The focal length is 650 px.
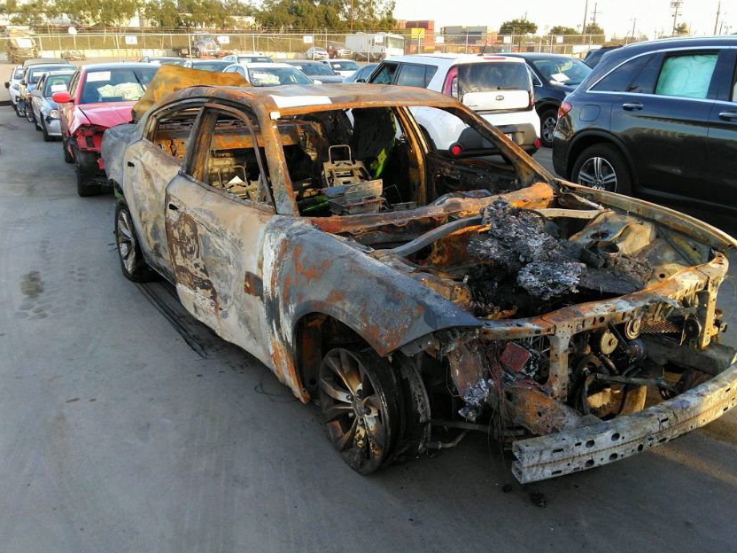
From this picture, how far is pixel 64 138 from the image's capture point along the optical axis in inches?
432

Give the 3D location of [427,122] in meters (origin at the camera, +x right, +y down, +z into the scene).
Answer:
(0.78, -2.04, 8.52)

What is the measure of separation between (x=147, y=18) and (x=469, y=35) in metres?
36.8

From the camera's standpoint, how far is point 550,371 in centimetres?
267

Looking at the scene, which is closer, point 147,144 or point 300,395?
point 300,395

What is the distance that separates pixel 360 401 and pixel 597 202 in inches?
85.0

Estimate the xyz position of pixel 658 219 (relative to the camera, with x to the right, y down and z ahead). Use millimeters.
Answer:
(1706, -336, 3766)

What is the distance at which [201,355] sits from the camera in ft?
14.5

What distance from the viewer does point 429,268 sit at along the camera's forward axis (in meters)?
3.12

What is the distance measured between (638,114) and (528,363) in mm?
4656

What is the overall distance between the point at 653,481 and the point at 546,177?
2.03m

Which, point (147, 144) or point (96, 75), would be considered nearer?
point (147, 144)

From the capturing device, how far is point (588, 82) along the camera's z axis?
23.5 ft

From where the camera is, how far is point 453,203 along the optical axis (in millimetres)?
3836

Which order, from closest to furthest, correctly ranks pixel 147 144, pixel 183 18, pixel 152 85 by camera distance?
1. pixel 147 144
2. pixel 152 85
3. pixel 183 18

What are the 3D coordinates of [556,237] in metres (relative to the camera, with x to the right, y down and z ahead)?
(1.08, -0.23, 3.71)

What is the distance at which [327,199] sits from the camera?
3968mm

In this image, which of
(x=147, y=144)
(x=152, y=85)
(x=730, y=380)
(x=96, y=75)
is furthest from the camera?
(x=96, y=75)

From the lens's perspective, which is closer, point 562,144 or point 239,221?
point 239,221

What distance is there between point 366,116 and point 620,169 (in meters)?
3.15

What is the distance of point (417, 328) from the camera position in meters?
2.53

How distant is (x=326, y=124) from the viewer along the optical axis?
16.9 feet

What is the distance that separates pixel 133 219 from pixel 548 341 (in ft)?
12.3
